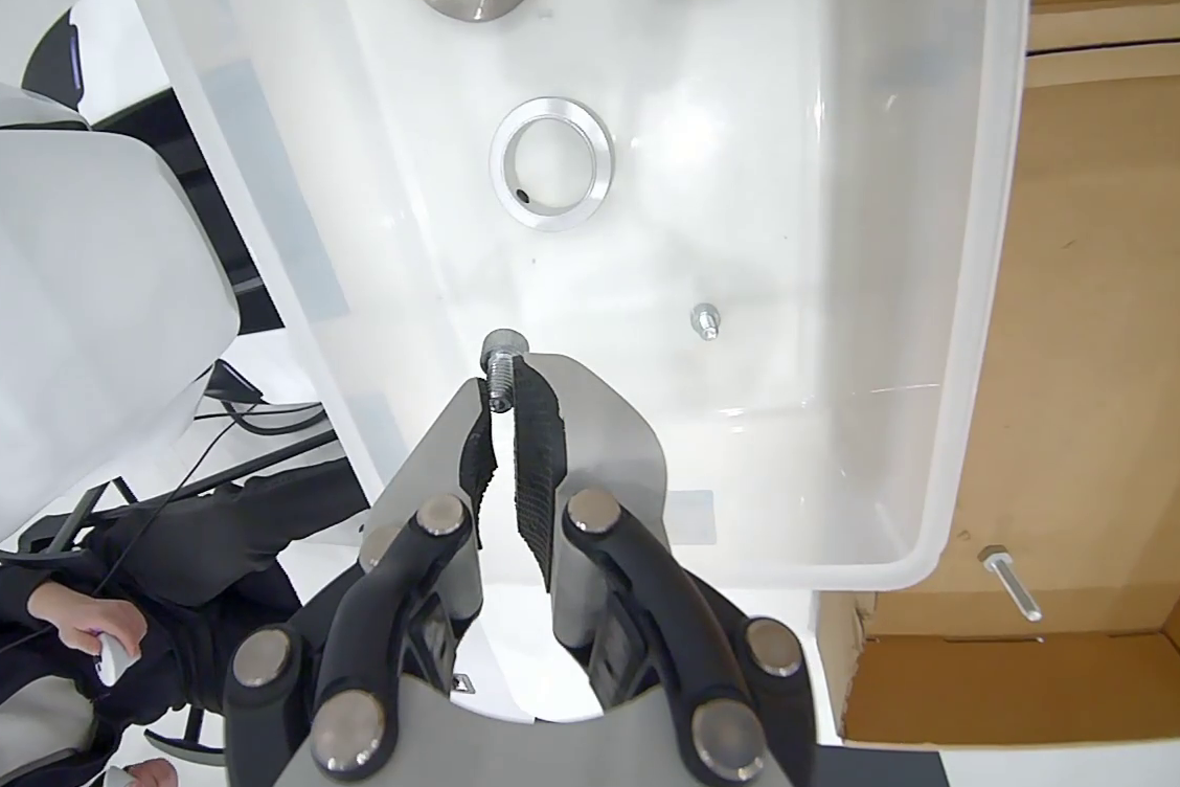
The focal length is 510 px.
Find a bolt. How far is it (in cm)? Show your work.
Position in the image: (1010, 581)
Endpoints: (987, 546), (1038, 622)
Apparent size = sqrt((1038 - 987)**2 + (622 - 546)**2) = 92 px
True size ~ 4.3 cm
Distance = focal length * true size / apparent size = 510 * 4.3 / 92 = 23.8 cm
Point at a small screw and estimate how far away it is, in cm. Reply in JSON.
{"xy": [499, 358], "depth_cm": 13.0}
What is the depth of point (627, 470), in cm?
9.9
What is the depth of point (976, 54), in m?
0.095
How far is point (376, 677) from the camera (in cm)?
6.2
